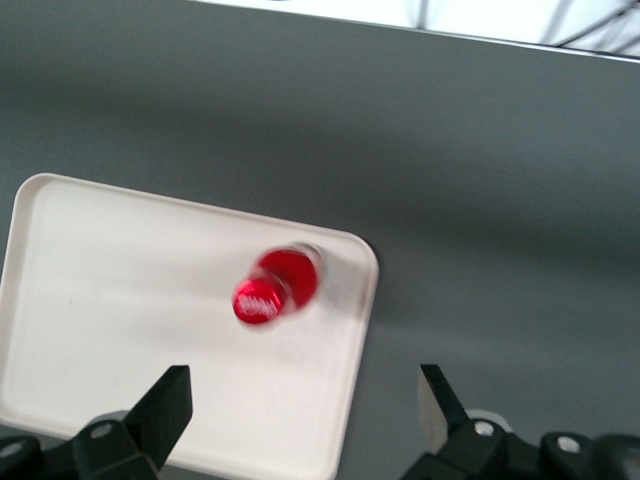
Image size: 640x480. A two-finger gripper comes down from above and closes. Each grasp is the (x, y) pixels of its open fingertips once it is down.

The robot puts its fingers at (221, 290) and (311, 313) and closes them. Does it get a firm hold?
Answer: Yes

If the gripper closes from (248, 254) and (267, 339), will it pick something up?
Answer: Yes

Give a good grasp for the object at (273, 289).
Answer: [[240, 244], [309, 336]]

